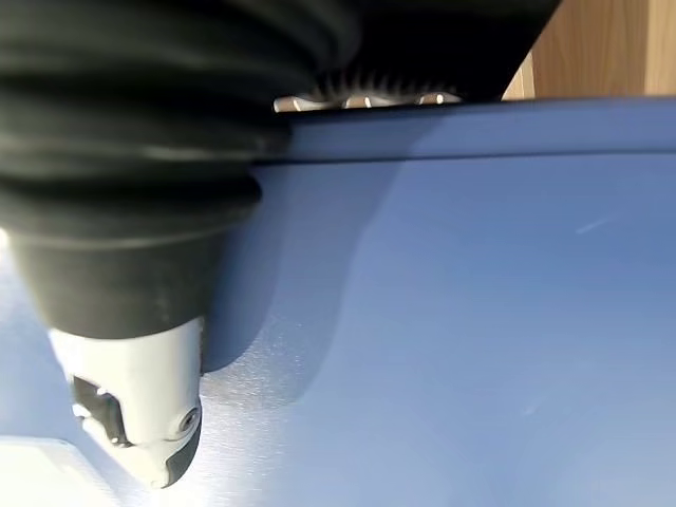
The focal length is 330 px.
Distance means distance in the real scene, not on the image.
The distance separating the spot at pixel (378, 290) and the spot at pixel (576, 371) is roughly 1.9 in.
Of the spot at pixel (356, 56) and the spot at pixel (252, 356), the more remote from the camera is the spot at pixel (252, 356).
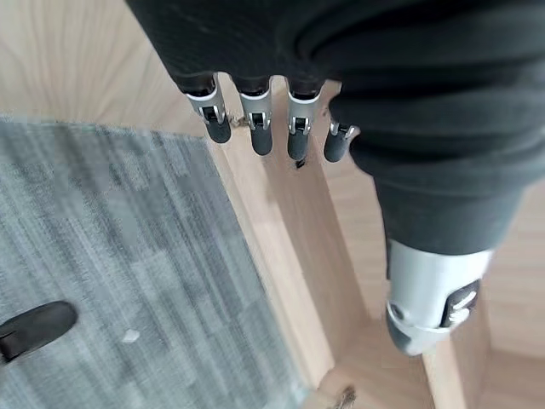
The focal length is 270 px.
The distance separating the spot at pixel (62, 256) and the spot at pixel (83, 388) is roughly 9.5 in.
Of the spot at pixel (62, 256) and the spot at pixel (392, 162), the more remote from the camera is the spot at pixel (62, 256).
